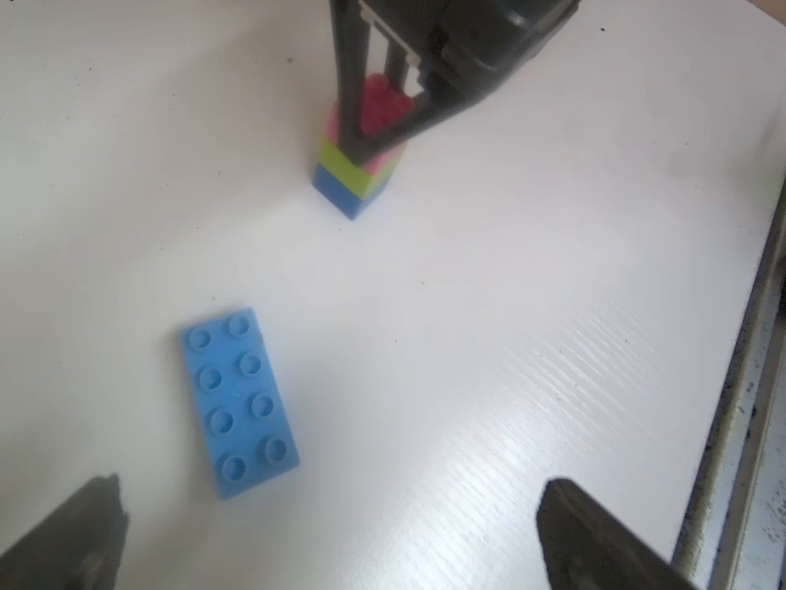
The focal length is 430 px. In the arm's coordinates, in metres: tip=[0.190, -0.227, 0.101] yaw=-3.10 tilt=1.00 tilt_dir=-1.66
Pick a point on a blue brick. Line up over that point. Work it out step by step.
Blue brick: pixel (246, 430)
Going straight down, the gripper lands at: (288, 507)
Offset right in the image ≈ -0.020 m
Offset up in the image ≈ 0.024 m
Image right, in the arm's axes = (cos(yaw), sin(yaw)) = (cos(-3.10), sin(-3.10)) = (-0.999, -0.042)
Image up, in the arm's axes = (-sin(yaw), cos(yaw)) = (0.042, -0.999)
Move = offset right × image right + offset up × image up = -0.020 × (-0.999, -0.042) + 0.024 × (0.042, -0.999) = (0.021, -0.023) m
Goal = tip + move = (0.190, -0.227) + (0.021, -0.023) = (0.211, -0.250) m
Distance to move = √(0.021² + (-0.023)²) = 0.031 m
Already lined up (within 0.02 m)? 0.031 ≥ 0.02, so no
